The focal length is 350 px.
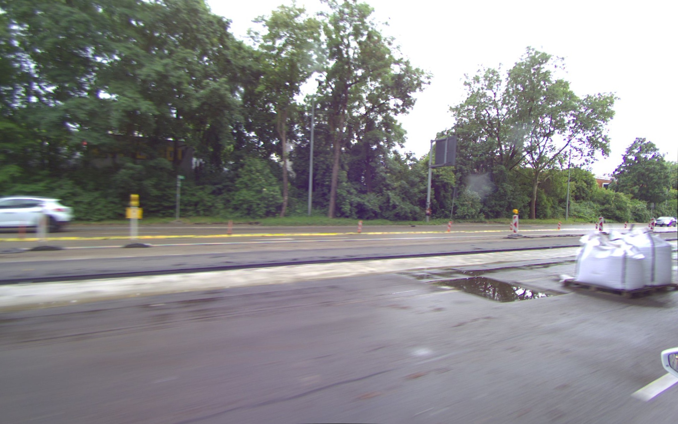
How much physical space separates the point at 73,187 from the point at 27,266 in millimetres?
15207

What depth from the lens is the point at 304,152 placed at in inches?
1167

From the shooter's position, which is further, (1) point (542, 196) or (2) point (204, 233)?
(1) point (542, 196)

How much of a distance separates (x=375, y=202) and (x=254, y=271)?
72.3 feet

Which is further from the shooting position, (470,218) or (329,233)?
(470,218)

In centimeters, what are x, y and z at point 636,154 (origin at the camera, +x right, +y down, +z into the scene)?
(5435, -1063, 6406)

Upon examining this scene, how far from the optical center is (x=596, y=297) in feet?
21.8

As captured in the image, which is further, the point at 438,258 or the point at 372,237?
the point at 372,237

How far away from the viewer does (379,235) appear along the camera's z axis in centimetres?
1700

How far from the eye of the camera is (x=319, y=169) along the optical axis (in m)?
29.1

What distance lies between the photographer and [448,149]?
29.7 metres

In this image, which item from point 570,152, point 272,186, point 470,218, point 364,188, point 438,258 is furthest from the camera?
point 570,152

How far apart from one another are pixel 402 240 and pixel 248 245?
20.8 feet

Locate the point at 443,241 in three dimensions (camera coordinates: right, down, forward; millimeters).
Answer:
(4221, 1092, 14407)

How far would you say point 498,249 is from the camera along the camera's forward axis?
13.1 meters

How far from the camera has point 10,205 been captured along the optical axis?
49.0ft

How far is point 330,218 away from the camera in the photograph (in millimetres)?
26071

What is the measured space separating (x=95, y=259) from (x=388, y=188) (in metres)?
25.5

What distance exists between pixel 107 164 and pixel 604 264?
28.7 metres

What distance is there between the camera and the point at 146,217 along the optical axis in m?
20.7

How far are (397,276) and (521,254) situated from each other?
23.8ft

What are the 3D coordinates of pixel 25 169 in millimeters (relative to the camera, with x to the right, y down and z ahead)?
(-17319, -2388, 19058)

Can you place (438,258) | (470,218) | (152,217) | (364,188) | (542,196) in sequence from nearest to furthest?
1. (438,258)
2. (152,217)
3. (364,188)
4. (470,218)
5. (542,196)
